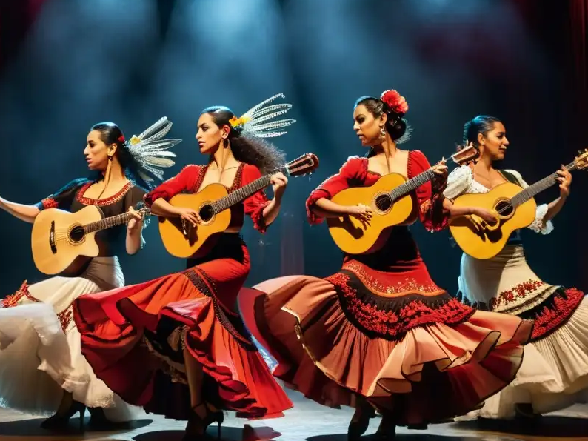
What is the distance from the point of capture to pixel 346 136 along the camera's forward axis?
6.29 m

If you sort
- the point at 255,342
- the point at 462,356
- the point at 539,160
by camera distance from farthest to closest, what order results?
the point at 539,160
the point at 255,342
the point at 462,356

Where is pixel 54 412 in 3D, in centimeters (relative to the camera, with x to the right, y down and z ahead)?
(-129, 103, 441)

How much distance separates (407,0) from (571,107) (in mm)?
1410

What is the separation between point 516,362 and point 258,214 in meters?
1.36

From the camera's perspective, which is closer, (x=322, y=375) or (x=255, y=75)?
(x=322, y=375)

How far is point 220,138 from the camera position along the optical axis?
13.7 feet

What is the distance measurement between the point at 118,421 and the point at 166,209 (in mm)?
1229

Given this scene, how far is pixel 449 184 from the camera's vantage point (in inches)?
173

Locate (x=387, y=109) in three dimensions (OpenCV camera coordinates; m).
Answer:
(0.45, -0.54, 3.98)

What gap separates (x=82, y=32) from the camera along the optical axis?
629 centimetres

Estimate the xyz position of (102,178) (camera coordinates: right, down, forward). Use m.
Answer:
(-1.10, -0.24, 4.73)

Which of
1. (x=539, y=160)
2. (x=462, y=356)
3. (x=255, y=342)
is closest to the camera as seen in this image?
(x=462, y=356)

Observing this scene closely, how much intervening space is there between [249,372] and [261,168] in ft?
3.46

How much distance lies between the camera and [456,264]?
6238 mm

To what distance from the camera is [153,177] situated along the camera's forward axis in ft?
16.9

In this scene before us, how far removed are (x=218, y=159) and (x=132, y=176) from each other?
2.55ft

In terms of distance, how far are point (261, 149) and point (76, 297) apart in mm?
1183

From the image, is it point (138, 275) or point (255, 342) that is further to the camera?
point (138, 275)

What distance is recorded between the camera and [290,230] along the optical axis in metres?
6.23

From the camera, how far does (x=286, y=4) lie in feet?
20.4

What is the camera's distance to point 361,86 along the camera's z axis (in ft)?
20.5

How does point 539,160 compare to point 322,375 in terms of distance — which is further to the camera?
point 539,160
